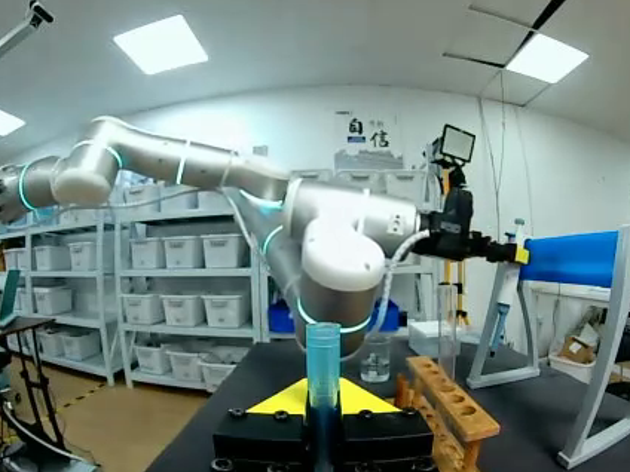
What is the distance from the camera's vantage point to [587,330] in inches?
76.18

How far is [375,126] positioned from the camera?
8.688 feet

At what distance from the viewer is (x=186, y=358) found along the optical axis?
1.987 metres

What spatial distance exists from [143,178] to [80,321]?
4.733ft

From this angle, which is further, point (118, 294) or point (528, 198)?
point (528, 198)

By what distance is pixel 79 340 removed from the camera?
84.26 inches

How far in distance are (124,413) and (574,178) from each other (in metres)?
4.643

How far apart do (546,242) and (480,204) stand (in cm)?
246.7

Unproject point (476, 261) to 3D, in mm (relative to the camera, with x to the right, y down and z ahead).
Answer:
(1405, 202, 2476)

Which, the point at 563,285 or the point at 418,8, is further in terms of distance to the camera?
the point at 563,285

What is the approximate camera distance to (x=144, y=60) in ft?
6.449

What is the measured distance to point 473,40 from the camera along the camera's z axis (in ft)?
6.018

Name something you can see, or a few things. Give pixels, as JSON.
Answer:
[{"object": "tube", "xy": [324, 354]}, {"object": "rack", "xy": [452, 425]}]

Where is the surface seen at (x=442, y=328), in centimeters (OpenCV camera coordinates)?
(14.1, 10.1, 31.7)

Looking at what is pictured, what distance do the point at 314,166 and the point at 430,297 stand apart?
145.0 centimetres

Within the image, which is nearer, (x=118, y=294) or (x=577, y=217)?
(x=118, y=294)

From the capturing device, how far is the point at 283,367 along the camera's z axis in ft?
2.193

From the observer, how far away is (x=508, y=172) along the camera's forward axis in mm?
2570
